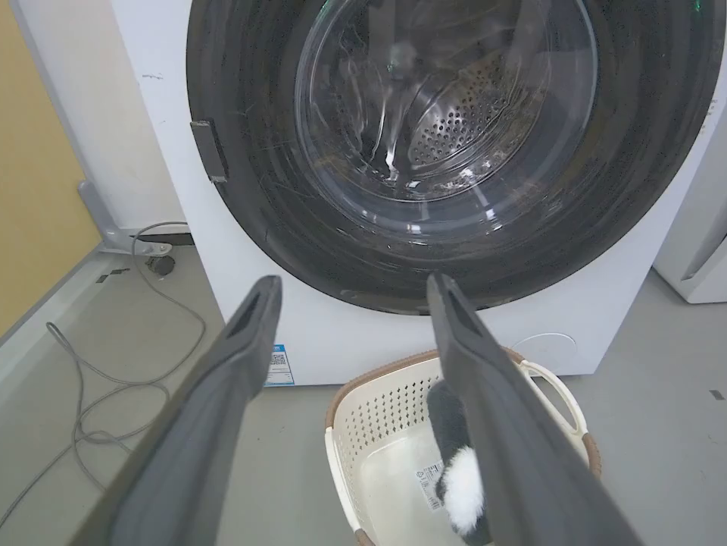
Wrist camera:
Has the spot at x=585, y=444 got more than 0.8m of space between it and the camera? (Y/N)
N
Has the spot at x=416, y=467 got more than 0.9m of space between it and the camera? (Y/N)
N
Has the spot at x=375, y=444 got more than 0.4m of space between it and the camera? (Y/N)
Y
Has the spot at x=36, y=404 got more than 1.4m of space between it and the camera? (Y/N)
N
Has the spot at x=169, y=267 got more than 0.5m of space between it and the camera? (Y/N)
Y
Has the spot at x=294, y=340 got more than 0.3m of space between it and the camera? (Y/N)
Y
